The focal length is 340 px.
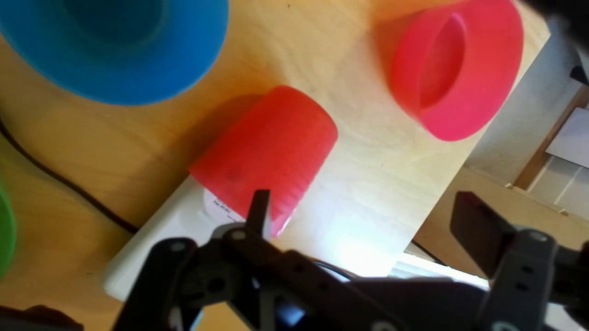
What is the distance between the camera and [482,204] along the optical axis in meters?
0.139

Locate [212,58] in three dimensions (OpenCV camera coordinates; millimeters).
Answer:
(-36, -47, 145)

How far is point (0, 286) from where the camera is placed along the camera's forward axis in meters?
0.222

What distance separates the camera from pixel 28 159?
0.199 m

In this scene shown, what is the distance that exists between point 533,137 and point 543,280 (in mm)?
2346

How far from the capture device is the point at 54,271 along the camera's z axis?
23.4cm

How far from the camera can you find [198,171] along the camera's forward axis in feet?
0.679

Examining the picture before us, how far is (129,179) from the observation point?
0.760ft

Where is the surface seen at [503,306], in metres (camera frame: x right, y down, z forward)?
(0.046, 0.031, 0.075)

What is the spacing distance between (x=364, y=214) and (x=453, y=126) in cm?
12.2

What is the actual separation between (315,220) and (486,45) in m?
0.223

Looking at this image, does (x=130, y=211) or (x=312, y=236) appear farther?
(x=312, y=236)

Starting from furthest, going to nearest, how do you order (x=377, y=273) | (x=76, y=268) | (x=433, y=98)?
1. (x=377, y=273)
2. (x=433, y=98)
3. (x=76, y=268)

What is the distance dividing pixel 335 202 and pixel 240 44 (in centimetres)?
17.4

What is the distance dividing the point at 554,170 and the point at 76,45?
2549 millimetres

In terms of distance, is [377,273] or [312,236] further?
[377,273]

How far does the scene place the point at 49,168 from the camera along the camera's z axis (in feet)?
0.680

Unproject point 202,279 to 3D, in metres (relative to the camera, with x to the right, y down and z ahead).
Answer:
(-0.031, 0.037, 0.110)

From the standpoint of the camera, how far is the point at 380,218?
1.213ft

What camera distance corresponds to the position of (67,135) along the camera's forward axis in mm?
205

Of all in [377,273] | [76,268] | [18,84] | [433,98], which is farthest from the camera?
[377,273]

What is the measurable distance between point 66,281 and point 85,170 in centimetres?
8.7

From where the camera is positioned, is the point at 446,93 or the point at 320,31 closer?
the point at 320,31
